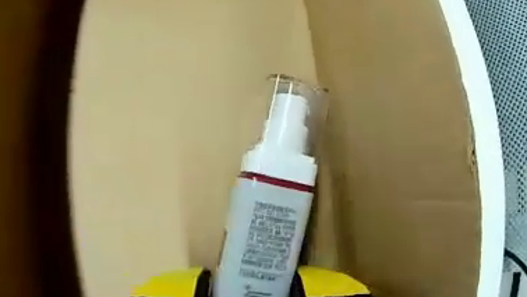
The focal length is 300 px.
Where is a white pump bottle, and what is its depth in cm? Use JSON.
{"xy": [262, 254], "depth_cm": 9.7}
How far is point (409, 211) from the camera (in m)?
0.074
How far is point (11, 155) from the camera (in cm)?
9.8
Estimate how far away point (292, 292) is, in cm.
10.1
